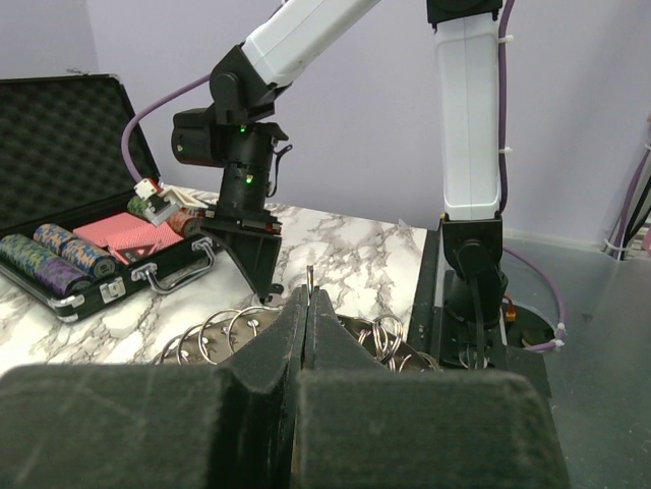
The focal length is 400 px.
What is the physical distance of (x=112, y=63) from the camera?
816mm

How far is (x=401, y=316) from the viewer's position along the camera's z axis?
510mm

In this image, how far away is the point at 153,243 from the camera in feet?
1.894

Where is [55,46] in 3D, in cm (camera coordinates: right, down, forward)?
(-50.4, -37.4, 72.8)

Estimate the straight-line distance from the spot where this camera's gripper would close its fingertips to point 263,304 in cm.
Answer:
37.5

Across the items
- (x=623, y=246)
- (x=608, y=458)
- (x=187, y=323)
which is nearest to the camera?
(x=608, y=458)

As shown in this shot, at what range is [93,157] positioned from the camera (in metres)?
0.664

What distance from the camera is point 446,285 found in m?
0.564

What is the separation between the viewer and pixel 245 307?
0.508m

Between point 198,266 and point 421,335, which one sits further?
point 198,266

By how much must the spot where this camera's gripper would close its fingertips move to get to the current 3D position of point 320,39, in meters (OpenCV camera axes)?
(-0.001, -0.228, 0.246)

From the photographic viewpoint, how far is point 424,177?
75.1cm

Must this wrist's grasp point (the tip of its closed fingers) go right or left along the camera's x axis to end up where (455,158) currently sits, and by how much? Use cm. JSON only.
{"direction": "right", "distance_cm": 13.4}

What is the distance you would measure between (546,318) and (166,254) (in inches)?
20.30

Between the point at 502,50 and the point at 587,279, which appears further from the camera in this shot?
the point at 587,279

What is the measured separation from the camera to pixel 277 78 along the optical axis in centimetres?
42.1

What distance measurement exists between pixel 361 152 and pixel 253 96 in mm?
362

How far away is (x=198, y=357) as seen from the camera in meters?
0.419

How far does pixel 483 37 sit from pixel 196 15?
59.2 centimetres

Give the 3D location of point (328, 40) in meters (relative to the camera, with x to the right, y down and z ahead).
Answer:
(0.000, -0.210, 0.398)

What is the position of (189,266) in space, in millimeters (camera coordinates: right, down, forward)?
(-201, 25, 579)

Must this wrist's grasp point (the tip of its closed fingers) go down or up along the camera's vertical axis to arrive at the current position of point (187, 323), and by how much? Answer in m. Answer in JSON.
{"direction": "down", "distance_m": 0.070}

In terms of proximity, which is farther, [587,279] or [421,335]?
[587,279]

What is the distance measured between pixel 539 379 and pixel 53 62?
93.3cm

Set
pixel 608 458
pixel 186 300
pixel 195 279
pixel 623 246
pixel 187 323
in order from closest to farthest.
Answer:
pixel 608 458, pixel 187 323, pixel 186 300, pixel 195 279, pixel 623 246

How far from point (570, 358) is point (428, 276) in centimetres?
21.0

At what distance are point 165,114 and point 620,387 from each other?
35.04 inches
